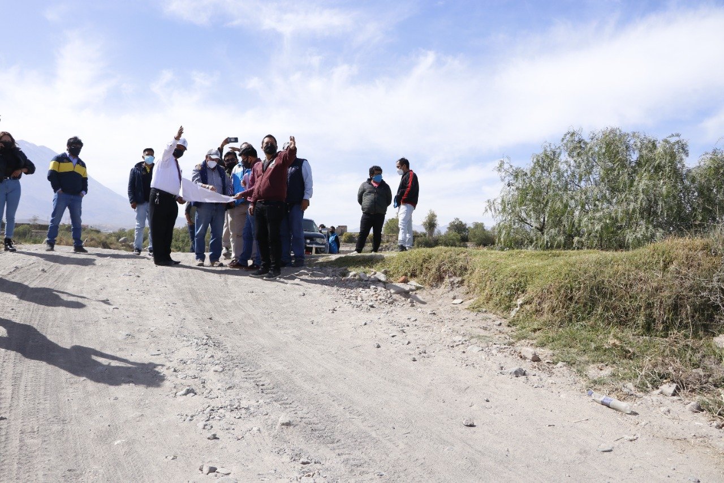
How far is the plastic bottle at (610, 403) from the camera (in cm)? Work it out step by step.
Edge pixels: (587, 393), (632, 410)
Real size ≈ 40.4 cm
Size in the image = √((632 − 587)² + (410 − 393)²) = 48 px
Focal length ≈ 480 px
Depth = focal length × real size ÷ size in the image = 480 × 40.4 ÷ 48 = 404.0 cm
